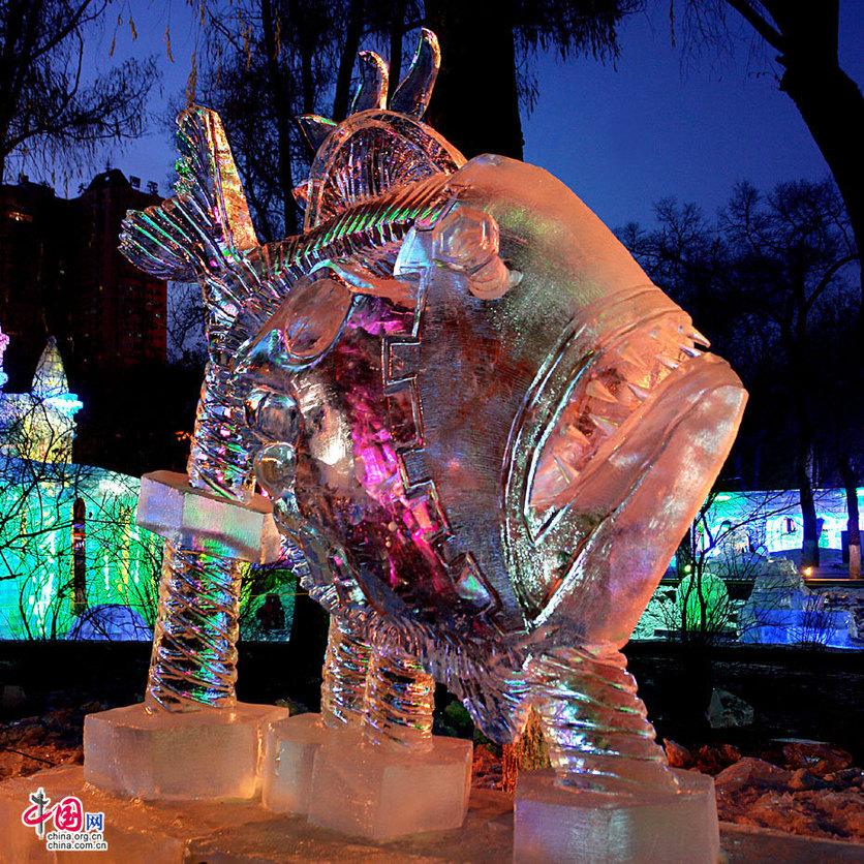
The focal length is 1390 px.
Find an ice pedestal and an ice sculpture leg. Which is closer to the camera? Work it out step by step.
Ice pedestal: at (365, 780), depth ≈ 386.9 cm
Ice sculpture leg: at (189, 657), depth ≈ 441.2 cm
Depths: 386.9 < 441.2
Closer to the camera: ice pedestal
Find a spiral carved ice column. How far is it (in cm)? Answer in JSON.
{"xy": [204, 572], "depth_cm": 440.0}
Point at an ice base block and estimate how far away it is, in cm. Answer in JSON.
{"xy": [177, 750], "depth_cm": 423.1}
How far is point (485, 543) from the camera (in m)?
3.595
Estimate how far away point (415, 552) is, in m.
3.671
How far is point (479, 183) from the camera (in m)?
3.700
